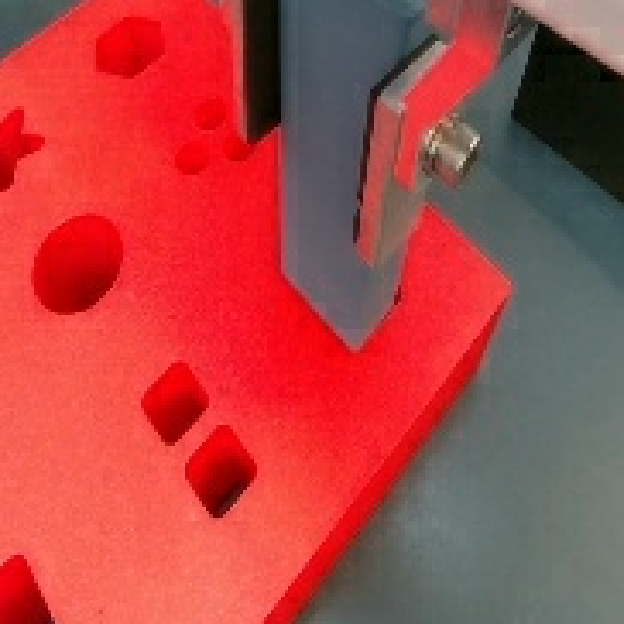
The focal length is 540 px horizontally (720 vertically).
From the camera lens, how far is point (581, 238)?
0.27 metres

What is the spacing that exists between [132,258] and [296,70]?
0.10 meters

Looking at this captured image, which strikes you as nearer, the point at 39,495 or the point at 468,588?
the point at 39,495

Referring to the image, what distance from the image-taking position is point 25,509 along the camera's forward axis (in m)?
0.17

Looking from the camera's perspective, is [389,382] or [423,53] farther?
[389,382]

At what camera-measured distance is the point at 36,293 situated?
201 millimetres

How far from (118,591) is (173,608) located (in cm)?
1.7

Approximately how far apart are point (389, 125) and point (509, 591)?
152 mm

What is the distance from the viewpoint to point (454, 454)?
227mm

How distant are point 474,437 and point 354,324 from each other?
85 millimetres

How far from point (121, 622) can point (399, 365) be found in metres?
0.11

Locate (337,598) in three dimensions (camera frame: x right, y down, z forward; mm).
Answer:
(9, 81, 206)

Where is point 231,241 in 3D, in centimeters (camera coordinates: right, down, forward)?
(-3.1, -2.1, 20.7)

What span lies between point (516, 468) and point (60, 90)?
237 millimetres

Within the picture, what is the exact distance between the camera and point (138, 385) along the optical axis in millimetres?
185

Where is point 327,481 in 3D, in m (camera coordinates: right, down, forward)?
(0.005, 0.040, 0.172)

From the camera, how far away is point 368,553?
212mm

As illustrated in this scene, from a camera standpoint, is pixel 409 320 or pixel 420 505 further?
pixel 420 505

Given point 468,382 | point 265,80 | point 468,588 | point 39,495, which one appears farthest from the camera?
point 468,382

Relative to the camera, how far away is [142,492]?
17.1 cm

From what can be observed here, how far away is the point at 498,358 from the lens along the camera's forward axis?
243 mm

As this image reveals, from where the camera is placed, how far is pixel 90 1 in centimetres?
26.6

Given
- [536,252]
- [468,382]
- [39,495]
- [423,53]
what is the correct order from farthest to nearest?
[536,252]
[468,382]
[39,495]
[423,53]
